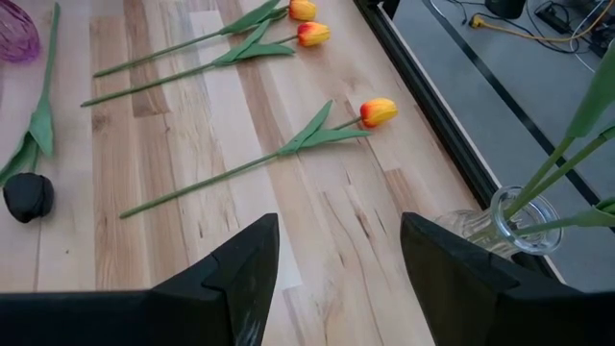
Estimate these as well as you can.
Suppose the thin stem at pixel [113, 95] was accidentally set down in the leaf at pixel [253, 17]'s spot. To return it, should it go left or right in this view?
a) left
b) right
a
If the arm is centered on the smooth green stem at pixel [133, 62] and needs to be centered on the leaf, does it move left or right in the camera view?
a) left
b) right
b
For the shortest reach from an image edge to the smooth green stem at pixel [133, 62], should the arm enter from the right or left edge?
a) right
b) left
b
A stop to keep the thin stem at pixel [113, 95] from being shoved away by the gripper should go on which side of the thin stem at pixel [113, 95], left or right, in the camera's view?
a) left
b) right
a
